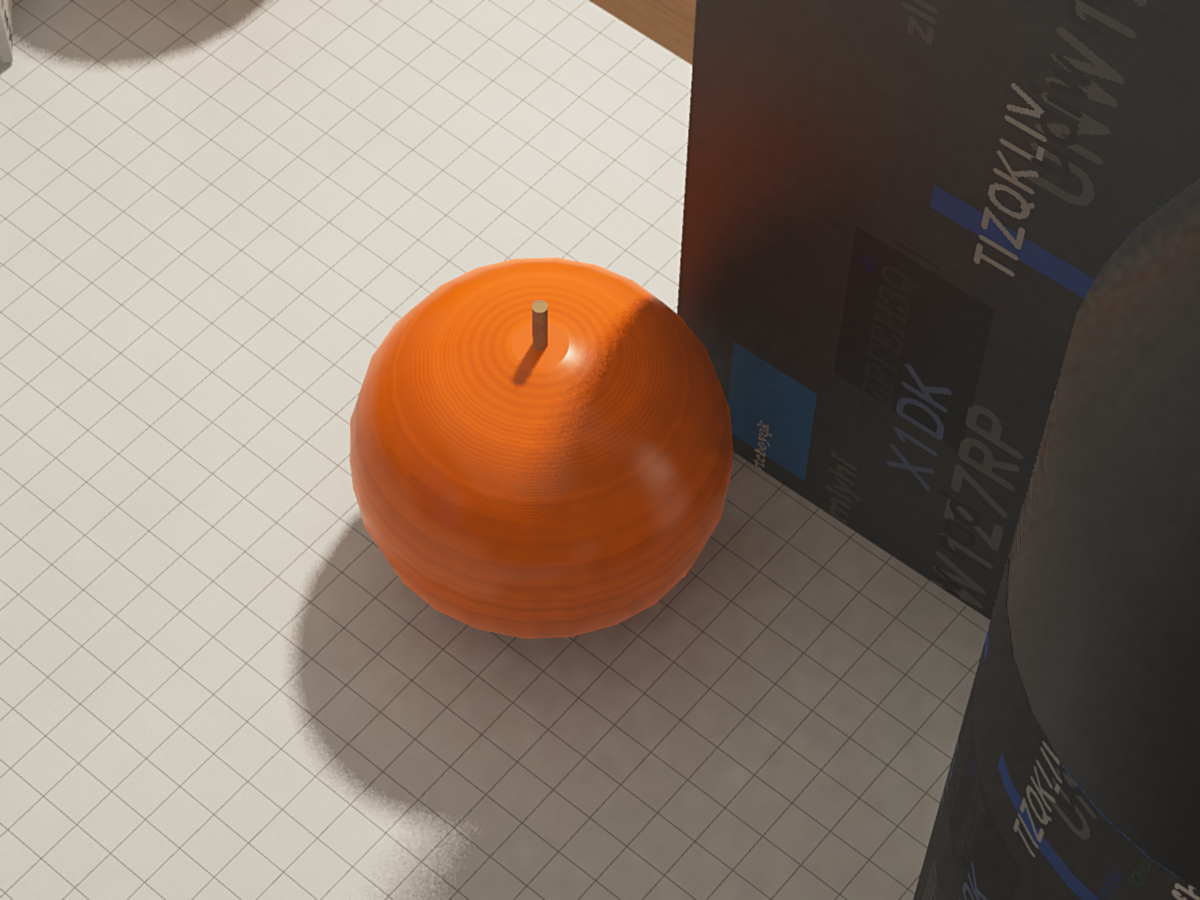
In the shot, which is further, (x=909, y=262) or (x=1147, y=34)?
(x=909, y=262)

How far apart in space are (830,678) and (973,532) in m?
0.036

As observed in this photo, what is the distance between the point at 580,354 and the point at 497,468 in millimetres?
23

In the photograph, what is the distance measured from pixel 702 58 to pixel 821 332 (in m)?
0.055

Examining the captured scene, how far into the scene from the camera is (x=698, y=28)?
15.35 inches

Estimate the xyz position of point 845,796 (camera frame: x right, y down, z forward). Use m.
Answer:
(0.041, 0.058, 0.433)

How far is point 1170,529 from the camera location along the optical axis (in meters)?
0.234

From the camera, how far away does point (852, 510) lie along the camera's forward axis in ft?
1.499

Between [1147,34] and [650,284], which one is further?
[650,284]

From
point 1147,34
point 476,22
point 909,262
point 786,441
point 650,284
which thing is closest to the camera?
point 1147,34

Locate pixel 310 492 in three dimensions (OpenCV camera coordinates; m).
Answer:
(-0.052, 0.008, 0.466)

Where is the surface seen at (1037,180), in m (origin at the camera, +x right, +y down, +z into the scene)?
(0.062, -0.038, 0.362)

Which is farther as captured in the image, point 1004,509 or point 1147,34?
point 1004,509

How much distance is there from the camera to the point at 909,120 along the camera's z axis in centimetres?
37.2

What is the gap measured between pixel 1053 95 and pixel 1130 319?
0.110 m

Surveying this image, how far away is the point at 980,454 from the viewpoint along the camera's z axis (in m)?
0.418

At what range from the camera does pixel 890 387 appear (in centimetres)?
42.2

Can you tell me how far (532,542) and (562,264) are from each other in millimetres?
50

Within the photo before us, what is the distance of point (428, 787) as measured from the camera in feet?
1.421

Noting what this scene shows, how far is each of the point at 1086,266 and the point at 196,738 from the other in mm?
172

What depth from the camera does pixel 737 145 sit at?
40.4 centimetres

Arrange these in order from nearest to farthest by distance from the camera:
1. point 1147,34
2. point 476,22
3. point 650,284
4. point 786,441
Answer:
point 1147,34
point 786,441
point 650,284
point 476,22

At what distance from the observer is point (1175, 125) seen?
1.102 feet
